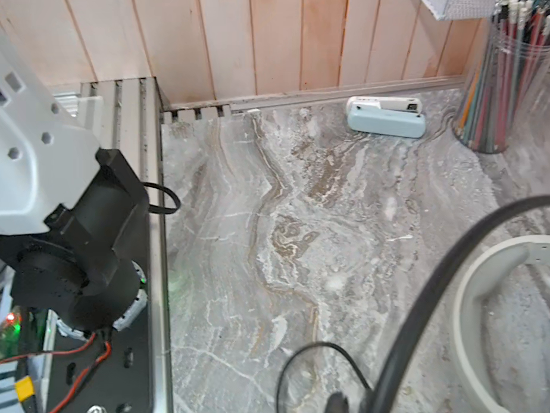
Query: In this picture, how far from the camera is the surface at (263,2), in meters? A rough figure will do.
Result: 0.54 meters
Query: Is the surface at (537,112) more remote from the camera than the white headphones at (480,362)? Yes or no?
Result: yes
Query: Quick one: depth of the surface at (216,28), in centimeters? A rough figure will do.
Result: 56 centimeters
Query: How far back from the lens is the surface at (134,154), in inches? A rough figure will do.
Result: 20 inches
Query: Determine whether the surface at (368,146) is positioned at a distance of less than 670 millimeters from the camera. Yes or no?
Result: yes
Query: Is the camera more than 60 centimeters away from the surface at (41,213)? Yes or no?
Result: no
